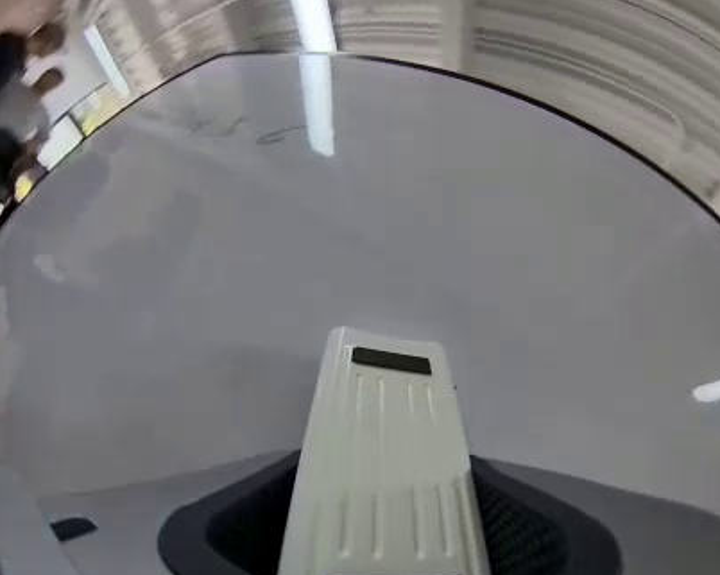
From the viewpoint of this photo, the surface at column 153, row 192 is 22.1cm away.
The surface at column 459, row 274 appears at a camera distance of 14.5cm.
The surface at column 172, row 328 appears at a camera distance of 14.1cm.
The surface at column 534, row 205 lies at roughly 17.3cm from the camera.
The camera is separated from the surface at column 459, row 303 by 13.5cm.
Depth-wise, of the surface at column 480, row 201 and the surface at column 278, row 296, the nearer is the surface at column 278, row 296.
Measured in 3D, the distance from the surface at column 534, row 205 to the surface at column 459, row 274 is 9.4cm.
